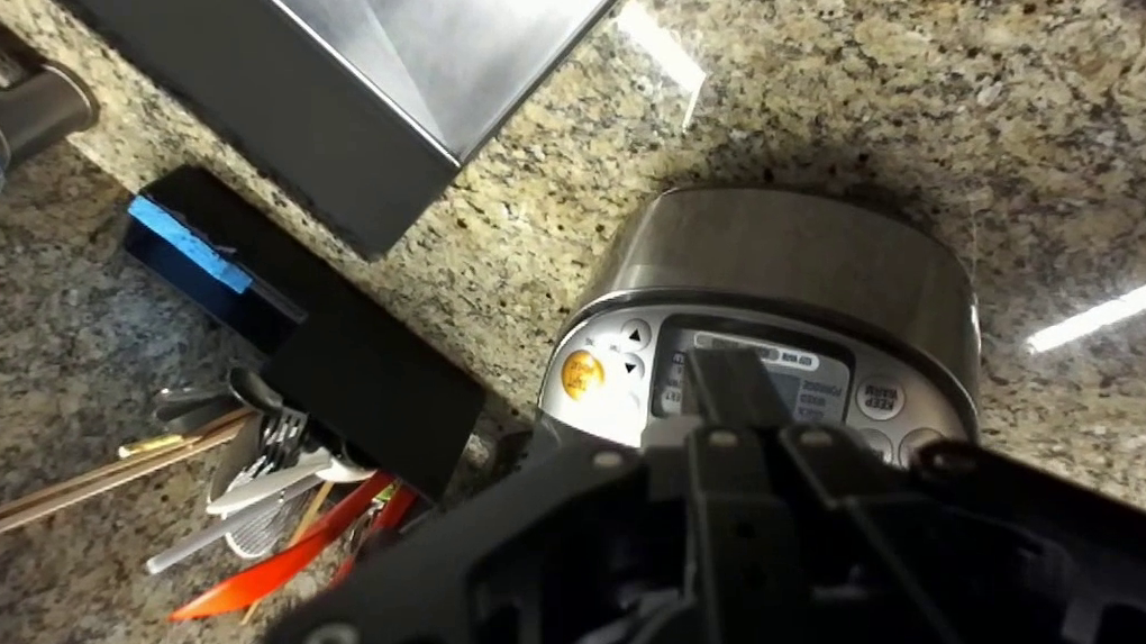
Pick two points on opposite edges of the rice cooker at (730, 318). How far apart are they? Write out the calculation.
Physical size ≈ 20.1 cm
Opposite edges: (576, 308), (978, 334)
Size in pixels = √((978 − 576)² + (334 − 308)²) = 403 px
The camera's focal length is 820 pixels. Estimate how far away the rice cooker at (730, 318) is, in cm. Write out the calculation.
Depth = focal length × physical size ÷ size in pixels = 820 × 20.1 ÷ 403 = 40.9 cm
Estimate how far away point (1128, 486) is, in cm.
54.5
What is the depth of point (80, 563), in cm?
54.4
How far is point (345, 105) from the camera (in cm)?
69.6
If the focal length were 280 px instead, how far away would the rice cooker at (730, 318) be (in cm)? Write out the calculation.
Depth = focal length × physical size ÷ size in pixels = 280 × 20.1 ÷ 403 = 14.0 cm
